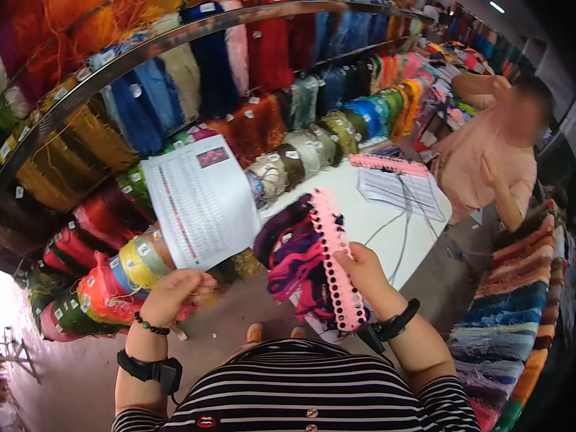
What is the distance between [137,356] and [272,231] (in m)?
0.382

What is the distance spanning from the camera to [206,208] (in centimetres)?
43.0

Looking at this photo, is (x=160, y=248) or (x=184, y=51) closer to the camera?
(x=184, y=51)

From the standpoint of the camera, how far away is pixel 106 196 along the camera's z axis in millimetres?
409

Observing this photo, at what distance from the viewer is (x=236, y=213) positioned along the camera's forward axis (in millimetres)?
457

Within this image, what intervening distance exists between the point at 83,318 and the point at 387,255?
871 mm

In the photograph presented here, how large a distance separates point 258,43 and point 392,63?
78.7 cm

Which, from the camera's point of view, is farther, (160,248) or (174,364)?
(160,248)

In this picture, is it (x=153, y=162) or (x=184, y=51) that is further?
(x=153, y=162)

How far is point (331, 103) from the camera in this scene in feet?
2.323

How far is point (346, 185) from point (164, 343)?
558 millimetres

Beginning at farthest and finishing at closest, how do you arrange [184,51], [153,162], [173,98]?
[153,162] → [173,98] → [184,51]

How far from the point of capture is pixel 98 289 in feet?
1.098

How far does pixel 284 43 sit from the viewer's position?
41.3 cm

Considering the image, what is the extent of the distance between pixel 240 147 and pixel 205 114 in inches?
5.96

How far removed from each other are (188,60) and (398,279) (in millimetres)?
668

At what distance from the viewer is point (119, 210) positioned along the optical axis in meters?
0.445

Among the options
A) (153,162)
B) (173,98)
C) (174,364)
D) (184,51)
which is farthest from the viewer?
(153,162)

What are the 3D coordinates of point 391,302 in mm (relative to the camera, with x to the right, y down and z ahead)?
(184, 149, 338)

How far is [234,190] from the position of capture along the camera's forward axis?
454mm

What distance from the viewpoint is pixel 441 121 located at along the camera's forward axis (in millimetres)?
1537

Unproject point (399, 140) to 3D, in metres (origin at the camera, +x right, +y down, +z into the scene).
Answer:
(1.116, -0.735, 1.908)

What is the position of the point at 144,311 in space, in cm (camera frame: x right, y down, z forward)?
(-21.9, 15.0, 26.7)
